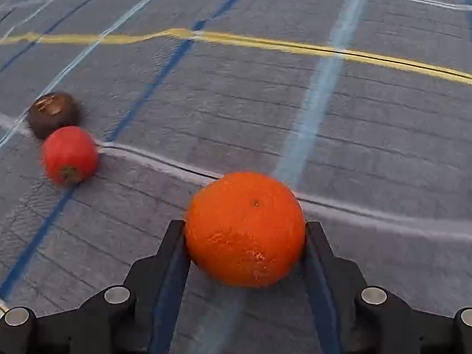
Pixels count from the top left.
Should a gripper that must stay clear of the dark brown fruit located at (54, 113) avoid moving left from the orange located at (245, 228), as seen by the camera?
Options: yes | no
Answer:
yes
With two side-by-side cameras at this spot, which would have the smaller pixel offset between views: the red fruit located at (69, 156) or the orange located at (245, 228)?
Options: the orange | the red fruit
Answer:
the red fruit
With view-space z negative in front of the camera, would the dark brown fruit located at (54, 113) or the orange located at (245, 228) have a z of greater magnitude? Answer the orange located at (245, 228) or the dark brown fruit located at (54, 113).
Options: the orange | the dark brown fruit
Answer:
the dark brown fruit
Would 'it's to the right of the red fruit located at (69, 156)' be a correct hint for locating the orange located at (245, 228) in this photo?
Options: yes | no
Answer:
yes
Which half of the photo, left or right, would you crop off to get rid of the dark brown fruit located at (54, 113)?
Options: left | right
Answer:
left
